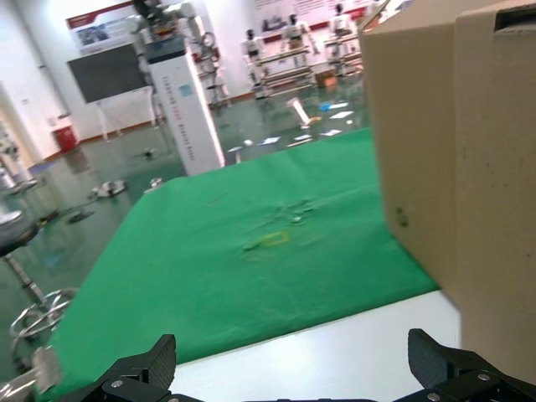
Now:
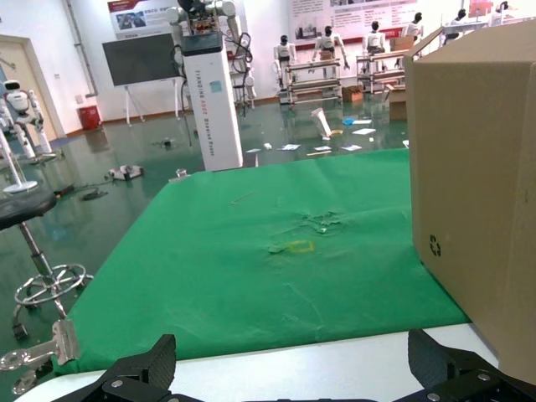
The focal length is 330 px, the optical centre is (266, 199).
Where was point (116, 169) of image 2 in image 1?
[99, 187]
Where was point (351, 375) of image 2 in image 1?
[327, 358]
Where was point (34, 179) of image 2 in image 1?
[18, 209]
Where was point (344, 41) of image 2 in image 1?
[311, 27]
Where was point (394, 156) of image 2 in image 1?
[364, 135]
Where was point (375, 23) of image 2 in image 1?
[339, 6]
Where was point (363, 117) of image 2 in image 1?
[340, 101]
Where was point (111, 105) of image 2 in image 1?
[86, 124]
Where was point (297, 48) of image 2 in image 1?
[265, 40]
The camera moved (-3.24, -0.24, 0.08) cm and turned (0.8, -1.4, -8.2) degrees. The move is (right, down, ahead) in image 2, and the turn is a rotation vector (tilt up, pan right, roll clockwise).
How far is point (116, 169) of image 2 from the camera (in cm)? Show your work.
In image 1: (99, 187)
Lens distortion: small
Without the rotation = (99, 187) rotated by (-0.8, 1.4, 8.2) degrees = (112, 169)
Parallax in x = 112 − 116 = -4 px, too small to triangulate
Depth by eye ≈ 312.0 cm
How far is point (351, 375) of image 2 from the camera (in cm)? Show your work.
In image 1: (327, 358)
Lens distortion: small
Without the rotation = (327, 358) rotated by (-0.8, 1.4, 8.2) degrees = (312, 372)
Parallax in x = 312 − 351 = -39 px
Pixels from centre = 312 − 266 = 46 px
Depth = (focal length × move right − pixels from centre × move ahead) ÷ parallax = (330 × (-3.24) − 46 × 0.08) ÷ (-39) = (-1069.2 − 3.68) ÷ (-39) = -1072.88 ÷ (-39) = 27.5 cm
